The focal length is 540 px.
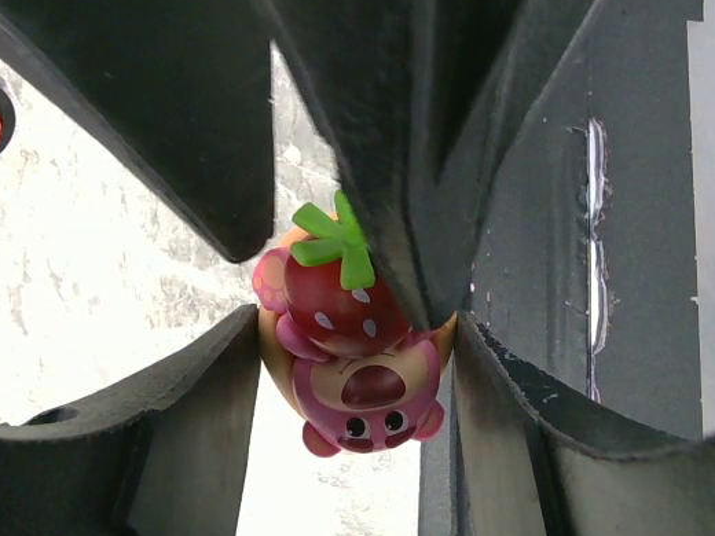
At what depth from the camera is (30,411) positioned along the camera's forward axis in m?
0.288

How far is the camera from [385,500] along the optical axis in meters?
0.275

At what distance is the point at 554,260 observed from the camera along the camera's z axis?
27.3 cm

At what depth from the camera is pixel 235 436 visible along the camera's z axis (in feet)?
0.356

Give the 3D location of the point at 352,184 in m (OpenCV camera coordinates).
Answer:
(-0.001, -0.010, 0.065)

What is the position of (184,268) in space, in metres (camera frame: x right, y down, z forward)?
(-0.090, 0.000, 0.287)

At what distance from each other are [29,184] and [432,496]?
26.9cm

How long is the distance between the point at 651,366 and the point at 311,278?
8.84 inches

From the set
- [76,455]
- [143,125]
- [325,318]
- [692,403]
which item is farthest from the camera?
[692,403]

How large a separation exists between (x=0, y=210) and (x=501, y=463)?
30.9cm

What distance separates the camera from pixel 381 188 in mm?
63

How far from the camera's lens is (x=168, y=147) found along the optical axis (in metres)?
0.085

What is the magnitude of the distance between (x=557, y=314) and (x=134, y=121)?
240 mm

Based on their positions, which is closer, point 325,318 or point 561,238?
point 325,318

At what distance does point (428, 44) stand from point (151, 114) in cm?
5.0

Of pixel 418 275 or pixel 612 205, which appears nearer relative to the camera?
pixel 418 275

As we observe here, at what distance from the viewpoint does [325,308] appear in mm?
114

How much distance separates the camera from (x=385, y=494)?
275 millimetres

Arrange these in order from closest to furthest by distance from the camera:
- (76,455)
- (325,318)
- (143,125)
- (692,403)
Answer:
(76,455) → (143,125) → (325,318) → (692,403)

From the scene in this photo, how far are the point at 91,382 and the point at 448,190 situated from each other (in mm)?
275

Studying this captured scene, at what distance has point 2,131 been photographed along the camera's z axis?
29.4 centimetres

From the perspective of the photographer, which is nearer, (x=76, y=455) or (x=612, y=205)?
(x=76, y=455)

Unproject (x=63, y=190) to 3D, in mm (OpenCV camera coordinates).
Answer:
(-157, -42, 293)
